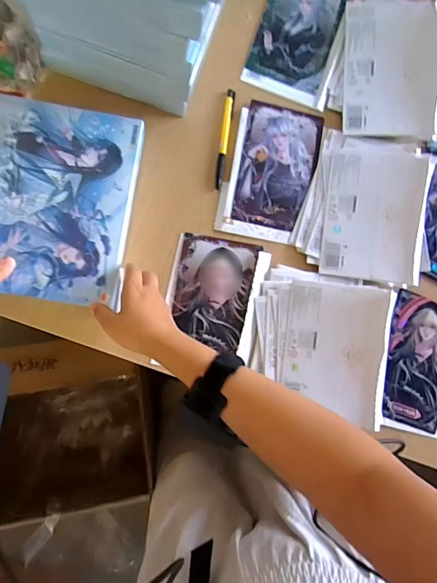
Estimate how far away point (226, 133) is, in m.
0.54
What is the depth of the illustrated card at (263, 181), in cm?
55.1
